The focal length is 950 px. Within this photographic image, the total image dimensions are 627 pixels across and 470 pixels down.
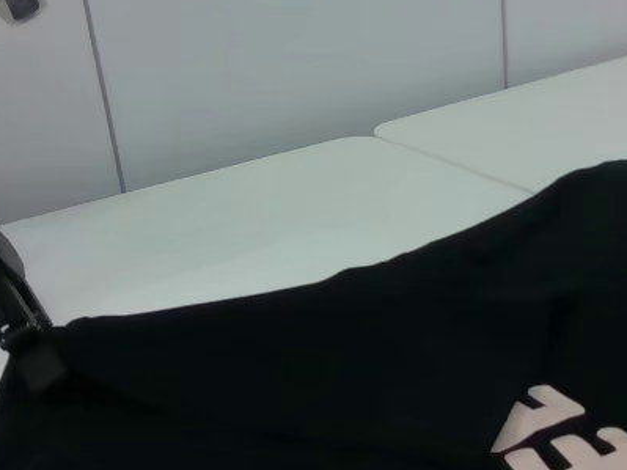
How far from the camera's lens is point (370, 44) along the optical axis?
35.62 inches

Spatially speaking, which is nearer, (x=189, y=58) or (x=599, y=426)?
(x=599, y=426)

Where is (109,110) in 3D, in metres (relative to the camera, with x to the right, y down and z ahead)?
(-0.179, -0.109, 0.828)

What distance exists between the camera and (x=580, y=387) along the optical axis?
0.43 meters

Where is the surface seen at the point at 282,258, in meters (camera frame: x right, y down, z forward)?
(-0.020, 0.015, 0.613)

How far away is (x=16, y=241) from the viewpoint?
711 millimetres

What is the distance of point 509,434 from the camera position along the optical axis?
1.305 feet

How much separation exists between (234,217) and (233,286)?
0.12 meters

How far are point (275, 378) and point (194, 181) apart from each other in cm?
36.5

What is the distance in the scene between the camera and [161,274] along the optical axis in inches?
24.30

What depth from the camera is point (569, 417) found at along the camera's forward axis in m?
0.41

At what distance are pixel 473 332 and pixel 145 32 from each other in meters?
0.46

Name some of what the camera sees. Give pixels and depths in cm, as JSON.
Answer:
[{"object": "shirt", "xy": [409, 349], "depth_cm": 47.1}]

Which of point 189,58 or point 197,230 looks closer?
point 197,230

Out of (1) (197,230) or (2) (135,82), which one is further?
(2) (135,82)

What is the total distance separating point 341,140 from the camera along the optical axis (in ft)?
2.81

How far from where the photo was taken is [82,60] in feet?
2.64

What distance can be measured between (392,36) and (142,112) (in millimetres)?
252
